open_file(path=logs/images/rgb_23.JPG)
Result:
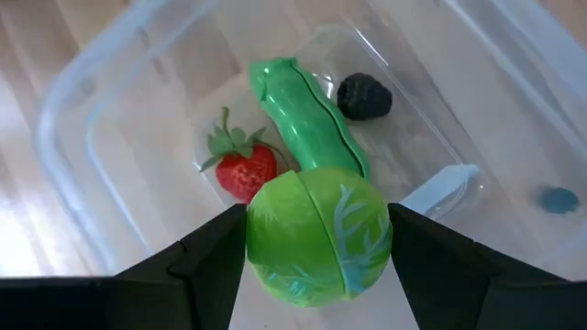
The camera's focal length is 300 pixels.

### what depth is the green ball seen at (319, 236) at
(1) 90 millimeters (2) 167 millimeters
1

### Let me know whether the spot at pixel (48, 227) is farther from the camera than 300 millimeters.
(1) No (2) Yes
1

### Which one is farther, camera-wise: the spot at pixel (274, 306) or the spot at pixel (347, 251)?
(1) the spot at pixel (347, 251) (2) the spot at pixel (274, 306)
2

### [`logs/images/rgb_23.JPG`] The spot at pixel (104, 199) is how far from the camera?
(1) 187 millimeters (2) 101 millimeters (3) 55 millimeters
1

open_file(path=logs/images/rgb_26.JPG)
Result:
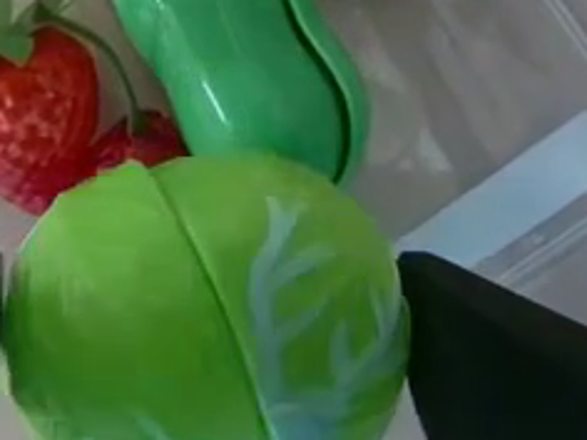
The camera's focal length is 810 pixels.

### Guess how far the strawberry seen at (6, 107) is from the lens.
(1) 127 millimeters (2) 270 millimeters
1

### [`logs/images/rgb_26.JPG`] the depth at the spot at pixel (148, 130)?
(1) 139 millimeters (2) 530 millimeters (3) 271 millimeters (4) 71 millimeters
1

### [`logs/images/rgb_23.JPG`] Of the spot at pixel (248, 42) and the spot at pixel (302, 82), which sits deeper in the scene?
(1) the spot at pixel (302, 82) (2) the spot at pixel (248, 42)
2

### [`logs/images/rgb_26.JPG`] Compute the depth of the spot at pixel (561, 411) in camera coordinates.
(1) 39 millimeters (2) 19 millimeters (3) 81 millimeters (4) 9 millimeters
3

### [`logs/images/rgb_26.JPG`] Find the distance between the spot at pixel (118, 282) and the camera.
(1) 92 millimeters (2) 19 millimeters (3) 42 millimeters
1

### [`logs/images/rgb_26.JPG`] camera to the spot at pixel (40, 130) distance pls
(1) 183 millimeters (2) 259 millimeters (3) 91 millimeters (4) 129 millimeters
4

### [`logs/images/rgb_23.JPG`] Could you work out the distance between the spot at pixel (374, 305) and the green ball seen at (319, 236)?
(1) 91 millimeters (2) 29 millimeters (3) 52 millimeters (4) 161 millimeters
1

